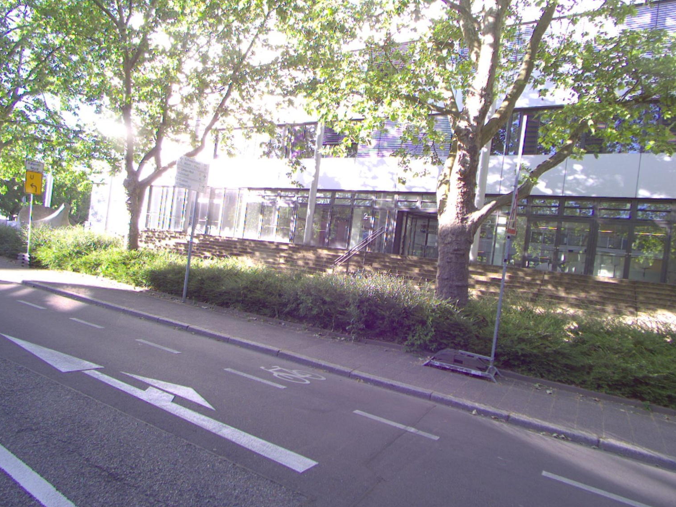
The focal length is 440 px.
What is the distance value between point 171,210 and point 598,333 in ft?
94.5

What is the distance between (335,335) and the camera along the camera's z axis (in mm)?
9082

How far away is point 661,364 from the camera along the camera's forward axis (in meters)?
7.04

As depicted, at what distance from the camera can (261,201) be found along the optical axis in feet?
89.2

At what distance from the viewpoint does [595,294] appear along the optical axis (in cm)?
1381

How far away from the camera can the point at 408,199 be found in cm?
2757

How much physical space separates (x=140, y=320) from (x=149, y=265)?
4283 millimetres

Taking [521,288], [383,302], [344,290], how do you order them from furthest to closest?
[521,288] → [344,290] → [383,302]

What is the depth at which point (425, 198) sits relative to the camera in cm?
2697

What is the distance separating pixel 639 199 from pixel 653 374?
45.4 feet

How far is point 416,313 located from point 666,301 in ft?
29.2

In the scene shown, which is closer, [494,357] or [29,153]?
[494,357]

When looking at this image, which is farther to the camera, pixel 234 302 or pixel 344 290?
pixel 234 302

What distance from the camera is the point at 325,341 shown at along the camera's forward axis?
8626 mm

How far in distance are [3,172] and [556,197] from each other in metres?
24.9

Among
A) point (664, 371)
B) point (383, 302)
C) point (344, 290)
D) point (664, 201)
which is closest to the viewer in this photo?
point (664, 371)

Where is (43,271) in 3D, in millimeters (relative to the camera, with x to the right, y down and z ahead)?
(-9818, 569, 14254)

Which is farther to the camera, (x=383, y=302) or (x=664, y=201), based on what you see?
(x=664, y=201)

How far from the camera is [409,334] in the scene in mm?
8514

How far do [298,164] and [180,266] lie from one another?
172 inches

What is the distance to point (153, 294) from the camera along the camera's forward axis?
38.9 ft

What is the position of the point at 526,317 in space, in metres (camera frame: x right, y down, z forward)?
(3.52, 1.16, 8.45)

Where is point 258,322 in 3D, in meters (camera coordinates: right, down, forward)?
(-1.76, 1.48, 9.69)
